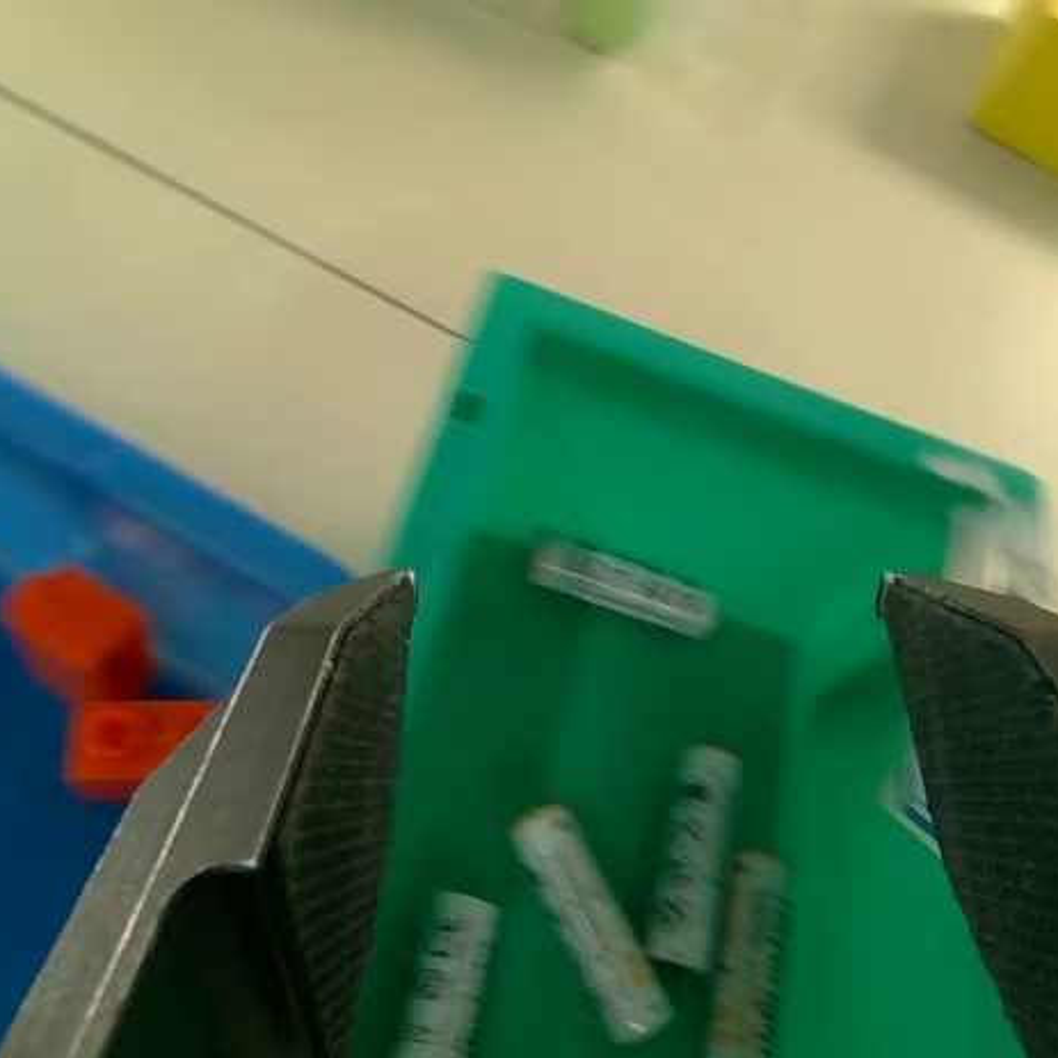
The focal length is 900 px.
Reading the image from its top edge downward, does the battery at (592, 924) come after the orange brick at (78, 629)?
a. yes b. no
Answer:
a. yes
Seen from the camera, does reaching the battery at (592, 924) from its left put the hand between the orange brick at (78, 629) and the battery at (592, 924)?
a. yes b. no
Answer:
a. yes
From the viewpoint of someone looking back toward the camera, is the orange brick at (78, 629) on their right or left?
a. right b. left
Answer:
a. right
